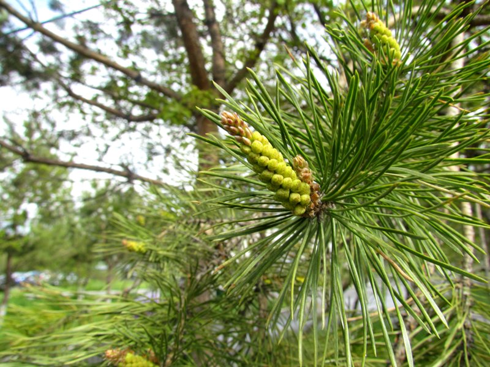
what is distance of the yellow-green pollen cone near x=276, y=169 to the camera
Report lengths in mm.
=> 134 mm
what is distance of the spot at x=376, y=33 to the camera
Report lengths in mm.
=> 156 mm
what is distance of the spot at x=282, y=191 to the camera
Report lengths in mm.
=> 136 mm
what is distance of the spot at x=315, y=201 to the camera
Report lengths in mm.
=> 143 mm
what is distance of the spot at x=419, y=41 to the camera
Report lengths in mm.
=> 162 mm
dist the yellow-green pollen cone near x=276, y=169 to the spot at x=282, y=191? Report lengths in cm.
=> 0.8 cm
